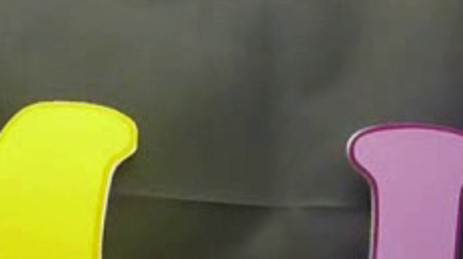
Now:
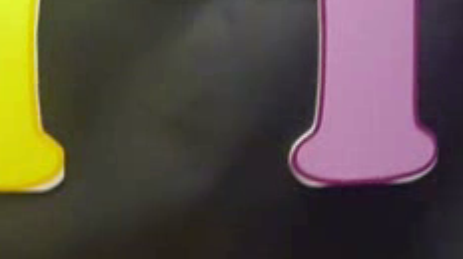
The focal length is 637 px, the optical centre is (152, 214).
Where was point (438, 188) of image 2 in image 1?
out of view
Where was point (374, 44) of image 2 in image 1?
[417, 253]
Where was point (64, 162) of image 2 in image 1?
out of view
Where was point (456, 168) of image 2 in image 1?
out of view
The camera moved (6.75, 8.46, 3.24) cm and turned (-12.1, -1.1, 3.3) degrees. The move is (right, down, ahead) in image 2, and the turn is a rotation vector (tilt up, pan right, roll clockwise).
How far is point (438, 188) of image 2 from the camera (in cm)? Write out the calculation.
Match in image 1: out of view, so can't triangulate
Depth by eye ≈ 58.6 cm
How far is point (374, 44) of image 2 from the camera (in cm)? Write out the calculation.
Match in image 1: (417, 253)
Lens distortion: too large to triangulate
Depth by eye ≈ 55.7 cm
